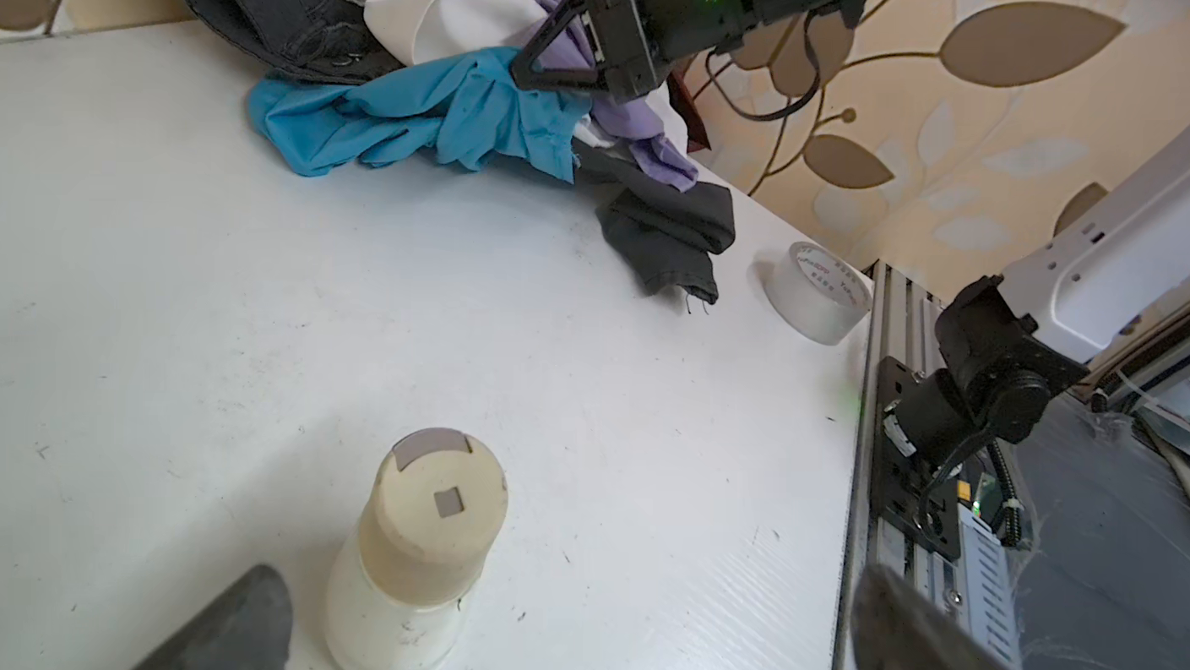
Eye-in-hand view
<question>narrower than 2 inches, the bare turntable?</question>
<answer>This photo doesn't show any bare turntable.</answer>
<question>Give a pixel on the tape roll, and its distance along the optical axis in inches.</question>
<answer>(822,291), 21.4 inches</answer>
